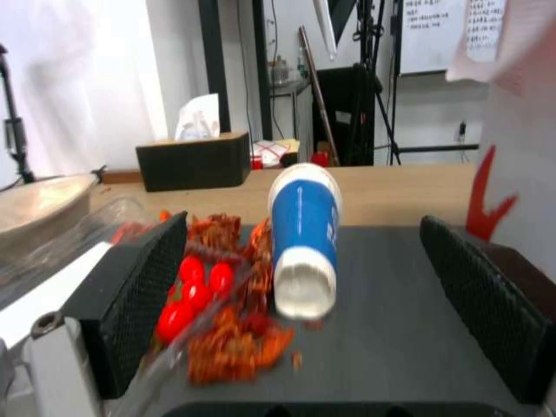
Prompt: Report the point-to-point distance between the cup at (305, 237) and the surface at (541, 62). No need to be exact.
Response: 8 in.

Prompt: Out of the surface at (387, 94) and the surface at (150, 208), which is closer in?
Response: The surface at (150, 208).

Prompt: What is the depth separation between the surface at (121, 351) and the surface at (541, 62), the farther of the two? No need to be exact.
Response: 5 in.

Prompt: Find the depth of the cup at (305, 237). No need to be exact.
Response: 10 in.

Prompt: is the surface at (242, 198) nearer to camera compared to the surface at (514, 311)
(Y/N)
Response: N.

